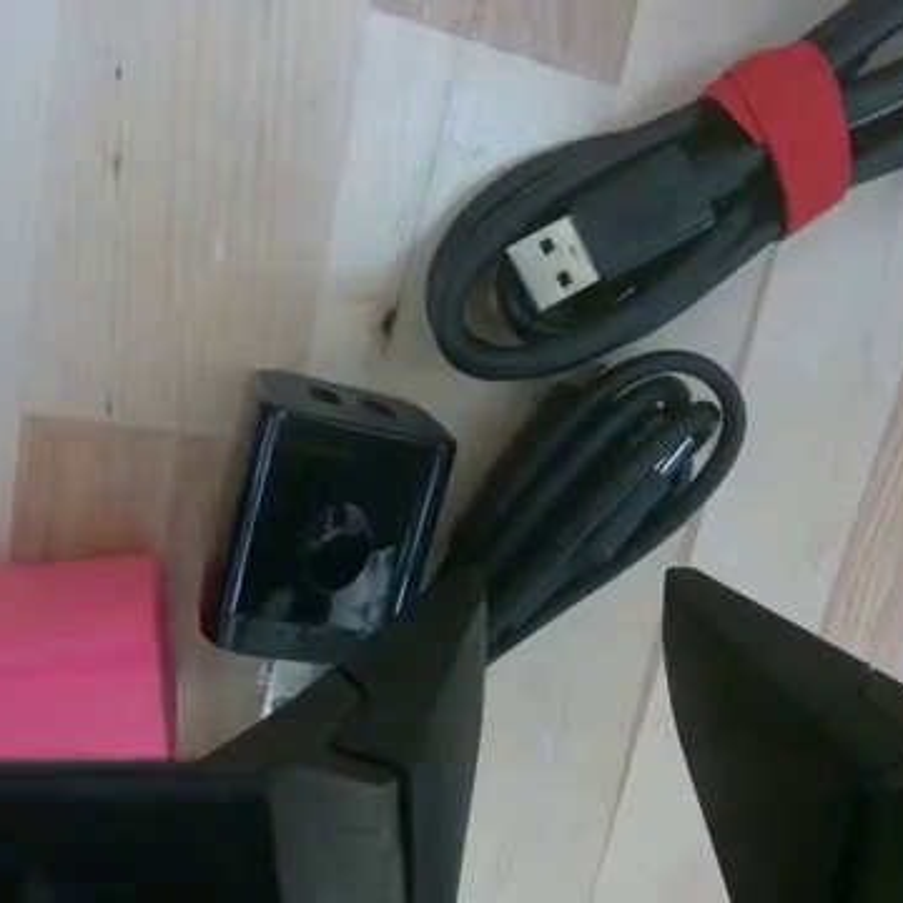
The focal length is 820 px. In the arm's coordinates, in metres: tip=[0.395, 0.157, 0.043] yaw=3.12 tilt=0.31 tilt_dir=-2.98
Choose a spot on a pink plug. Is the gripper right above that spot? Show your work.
Pink plug: at (8, 658)
Where the gripper would land: (492, 495)
Offset right in the picture: about -0.074 m
Offset up in the picture: about -0.009 m
Picture right, in the arm's axes = (cos(yaw), sin(yaw)) = (cos(3.12), sin(3.12)) = (-1.000, 0.022)
Picture up, in the arm's axes = (-sin(yaw), cos(yaw)) = (-0.022, -1.000)
Move = offset right * picture right + offset up * picture up = -0.074 * (-1.000, 0.022) + (-0.009) * (-0.022, -1.000) = (0.074, 0.007) m
Target = tip + move = (0.395, 0.157) + (0.074, 0.007) = (0.469, 0.164) m
Length of the move = sqrt(0.074^2 + 0.007^2) = 0.074 m
Lined up (within 0.02 m)? 0.074 >= 0.02, so no
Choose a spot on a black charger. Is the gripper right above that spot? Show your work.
Black charger: at (324, 512)
Where the gripper would land: (492, 495)
Offset right in the picture: about -0.031 m
Offset up in the picture: about 0.006 m (as if seen from straight overhead; perspective puts the point's pixel below the landing spot)
Picture right, in the arm's axes = (cos(yaw), sin(yaw)) = (cos(3.12), sin(3.12)) = (-1.000, 0.022)
Picture up, in the arm's axes = (-sin(yaw), cos(yaw)) = (-0.022, -1.000)
Move = offset right * picture right + offset up * picture up = -0.031 * (-1.000, 0.022) + 0.006 * (-0.022, -1.000) = (0.031, -0.007) m
Target = tip + move = (0.395, 0.157) + (0.031, -0.007) = (0.426, 0.150) m
Length of the move = sqrt(0.031^2 + (-0.007)^2) = 0.032 m
Lined up (within 0.02 m)? 0.032 >= 0.02, so no
